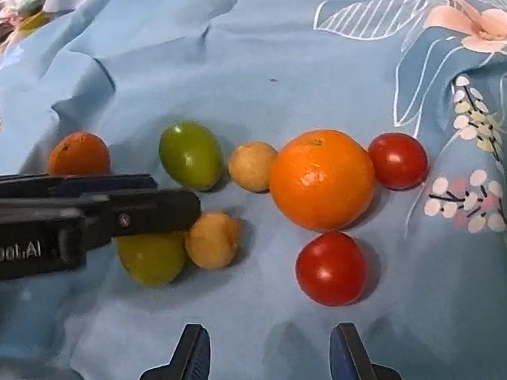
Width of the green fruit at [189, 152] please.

roughly 0.032 metres

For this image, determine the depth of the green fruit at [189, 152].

roughly 0.208 metres

